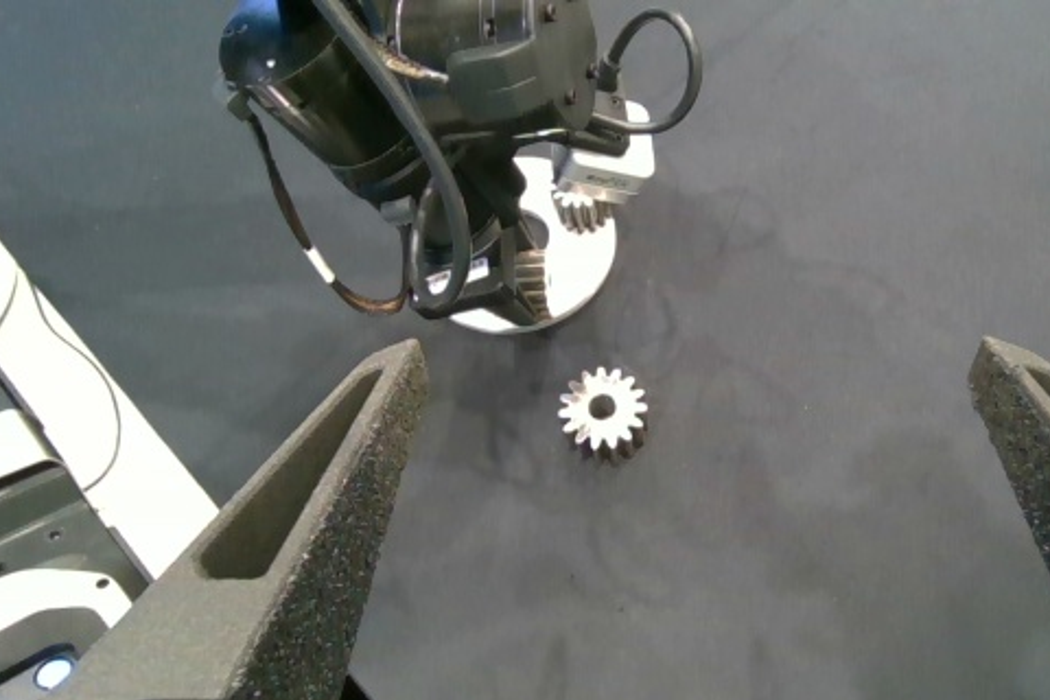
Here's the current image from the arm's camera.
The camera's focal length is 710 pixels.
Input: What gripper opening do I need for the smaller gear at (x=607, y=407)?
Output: ~0.05 metres
